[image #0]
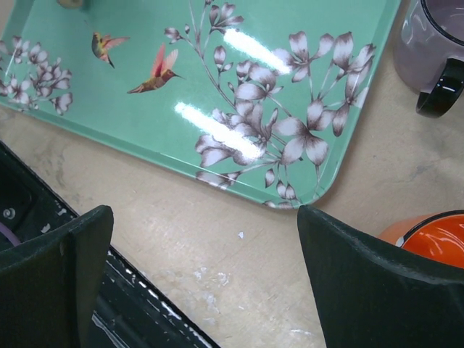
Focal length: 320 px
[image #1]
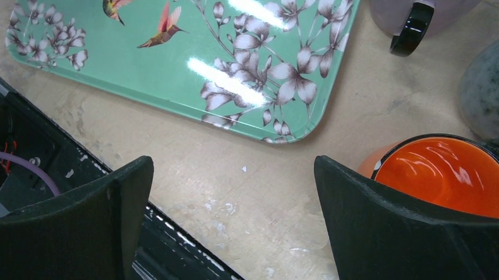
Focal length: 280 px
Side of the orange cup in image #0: right.
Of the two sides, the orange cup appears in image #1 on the right.
